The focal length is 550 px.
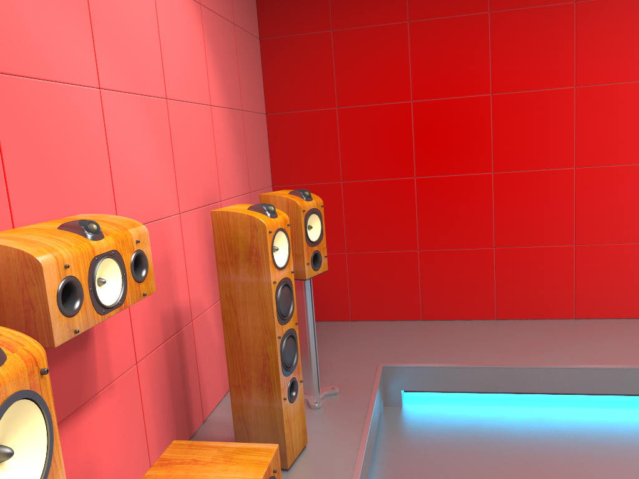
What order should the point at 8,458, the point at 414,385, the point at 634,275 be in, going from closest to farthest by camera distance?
the point at 8,458 → the point at 414,385 → the point at 634,275

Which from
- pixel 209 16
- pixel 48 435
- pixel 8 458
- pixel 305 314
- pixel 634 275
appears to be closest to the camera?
pixel 8 458

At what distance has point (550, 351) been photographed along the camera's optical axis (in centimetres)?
317

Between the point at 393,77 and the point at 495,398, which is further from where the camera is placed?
the point at 393,77

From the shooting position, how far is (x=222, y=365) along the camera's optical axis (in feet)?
9.46

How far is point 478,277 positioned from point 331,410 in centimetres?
159

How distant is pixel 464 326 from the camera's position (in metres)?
3.69

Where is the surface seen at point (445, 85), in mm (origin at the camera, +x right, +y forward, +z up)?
(816, 3572, 997)

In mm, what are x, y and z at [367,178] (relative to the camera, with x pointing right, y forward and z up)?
(326, 3775, 415)

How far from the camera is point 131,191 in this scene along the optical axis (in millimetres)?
2079

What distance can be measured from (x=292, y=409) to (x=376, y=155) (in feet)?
6.65

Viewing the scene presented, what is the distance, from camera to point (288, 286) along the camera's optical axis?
7.18 ft

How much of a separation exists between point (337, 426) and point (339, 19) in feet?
8.38

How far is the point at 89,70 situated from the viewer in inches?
72.7

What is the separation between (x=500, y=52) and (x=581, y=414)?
2187 mm

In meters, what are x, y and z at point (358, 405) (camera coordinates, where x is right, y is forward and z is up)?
(0.19, 2.69, -0.81)

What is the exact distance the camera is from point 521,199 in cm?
361

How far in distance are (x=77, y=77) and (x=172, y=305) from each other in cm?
100

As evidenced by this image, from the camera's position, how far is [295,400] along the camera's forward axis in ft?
7.35

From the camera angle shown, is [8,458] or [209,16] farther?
[209,16]

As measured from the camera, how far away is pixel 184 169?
2529 millimetres

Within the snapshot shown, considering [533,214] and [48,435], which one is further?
[533,214]

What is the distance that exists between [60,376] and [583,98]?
326cm
